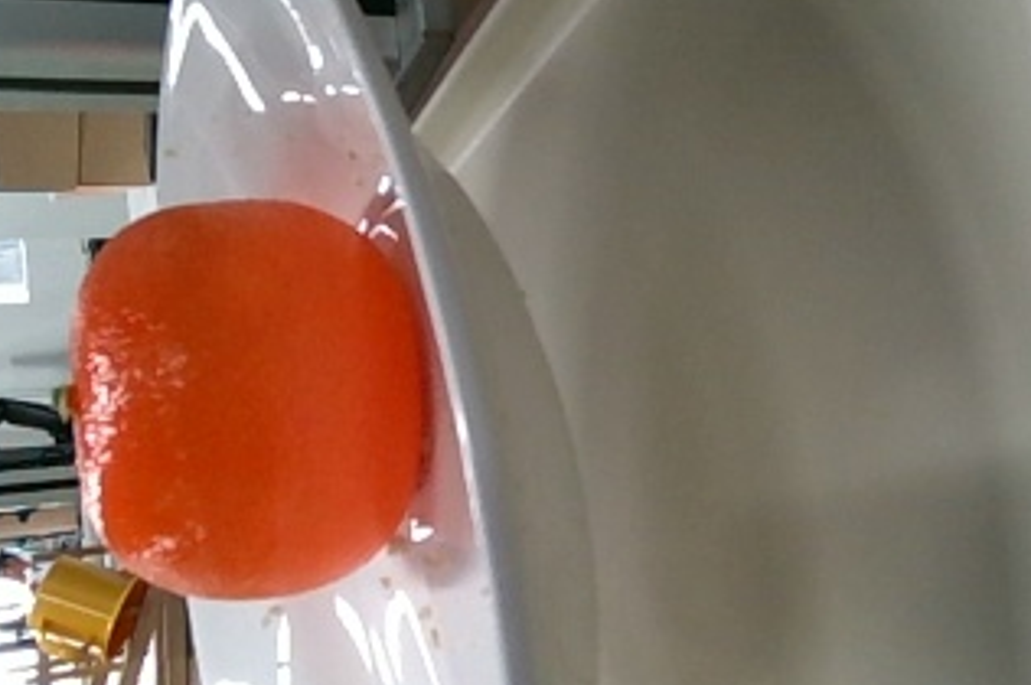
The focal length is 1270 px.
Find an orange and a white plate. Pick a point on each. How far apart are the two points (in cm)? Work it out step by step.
Orange: pixel (249, 350), depth ≈ 19.0 cm
White plate: pixel (778, 128), depth ≈ 18.4 cm
Offset across the image ≈ 8.5 cm
Depth offset = 19.0 − 18.4 = 0.6 cm
Total distance = √(offset across the image² + depth offset²) = √(8.5² + 0.6²) = 8.5 cm
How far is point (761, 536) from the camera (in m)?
0.193
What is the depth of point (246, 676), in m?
0.289
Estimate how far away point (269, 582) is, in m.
0.201
